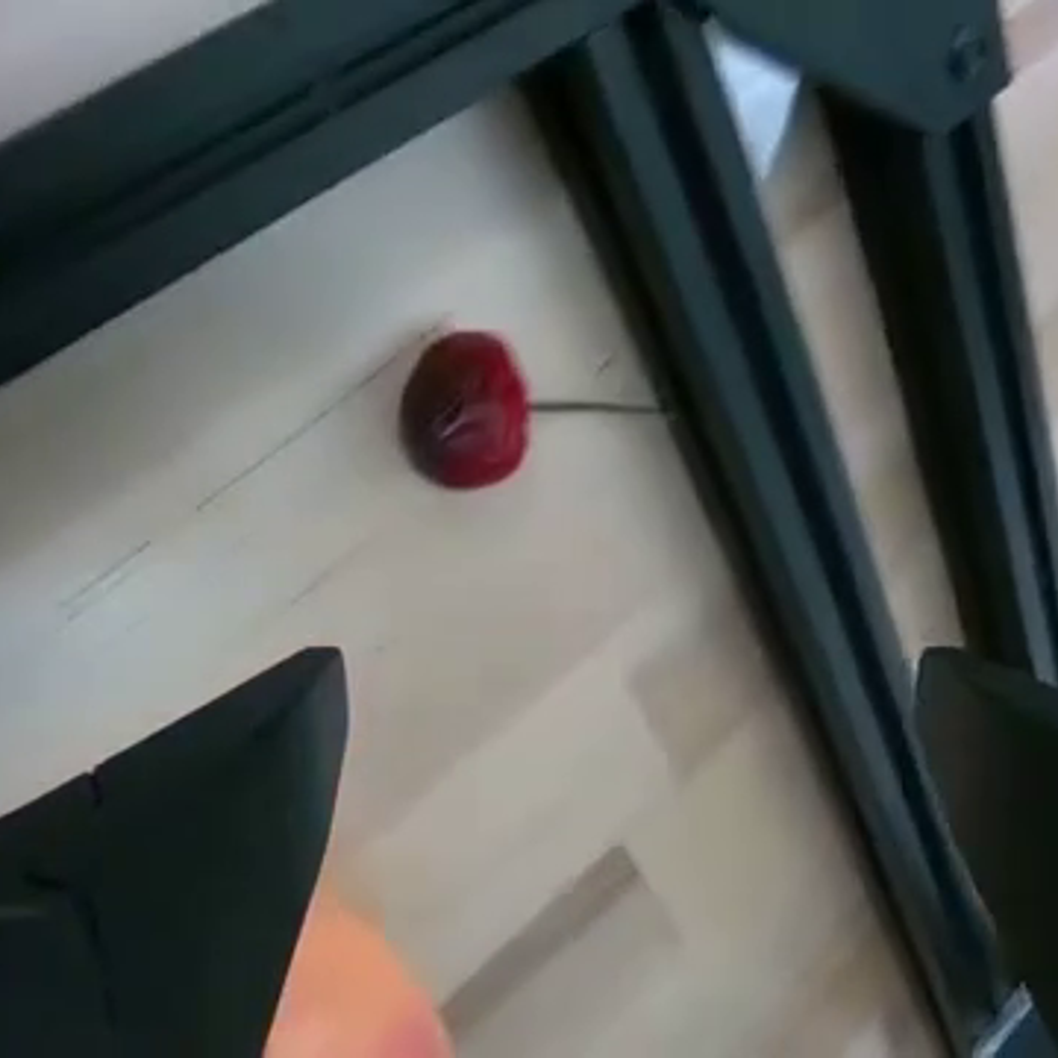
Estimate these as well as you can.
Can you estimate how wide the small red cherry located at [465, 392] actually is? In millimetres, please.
Around 18 millimetres
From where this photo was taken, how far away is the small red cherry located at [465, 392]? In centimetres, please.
Around 13.3 centimetres
